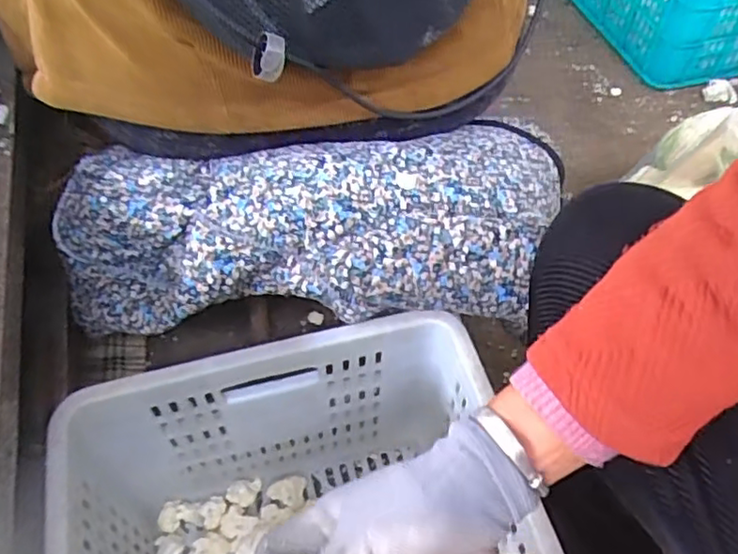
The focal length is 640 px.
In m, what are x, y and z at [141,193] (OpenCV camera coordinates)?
(-0.184, -0.067, 0.517)

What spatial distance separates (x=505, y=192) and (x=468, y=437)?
0.250 meters

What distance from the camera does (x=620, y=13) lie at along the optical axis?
47.48 inches

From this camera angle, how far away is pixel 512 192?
0.512 m

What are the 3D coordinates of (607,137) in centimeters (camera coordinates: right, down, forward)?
(40.6, -23.7, 109.0)

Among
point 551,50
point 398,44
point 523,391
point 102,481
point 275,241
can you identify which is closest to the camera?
point 523,391

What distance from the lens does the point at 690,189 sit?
0.744 metres

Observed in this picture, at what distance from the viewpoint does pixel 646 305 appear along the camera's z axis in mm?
293

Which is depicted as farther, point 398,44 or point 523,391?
point 398,44

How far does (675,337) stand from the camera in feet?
0.927

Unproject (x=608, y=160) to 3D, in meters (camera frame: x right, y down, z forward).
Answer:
(0.392, -0.191, 1.047)

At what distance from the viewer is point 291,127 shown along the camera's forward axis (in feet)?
1.643

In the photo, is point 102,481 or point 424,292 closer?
point 424,292

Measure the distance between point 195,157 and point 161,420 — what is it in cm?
23.6

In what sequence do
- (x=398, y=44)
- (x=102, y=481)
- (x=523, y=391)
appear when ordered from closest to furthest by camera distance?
(x=523, y=391)
(x=398, y=44)
(x=102, y=481)

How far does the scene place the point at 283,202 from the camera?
48.9cm

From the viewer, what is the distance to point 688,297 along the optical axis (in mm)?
280

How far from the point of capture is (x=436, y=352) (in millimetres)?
595

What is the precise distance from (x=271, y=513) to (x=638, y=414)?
1.660 feet

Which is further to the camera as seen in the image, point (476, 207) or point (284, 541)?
point (476, 207)

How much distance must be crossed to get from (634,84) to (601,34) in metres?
0.163

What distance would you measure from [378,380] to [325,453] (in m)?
0.142

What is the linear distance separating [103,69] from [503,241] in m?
0.326
